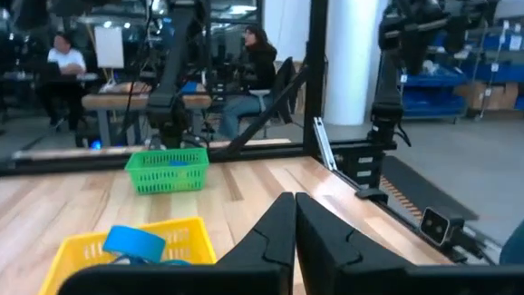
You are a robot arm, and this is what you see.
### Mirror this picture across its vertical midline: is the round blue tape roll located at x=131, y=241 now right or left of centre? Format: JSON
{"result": "right"}

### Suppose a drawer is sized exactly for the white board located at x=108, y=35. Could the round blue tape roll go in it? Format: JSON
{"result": "yes"}

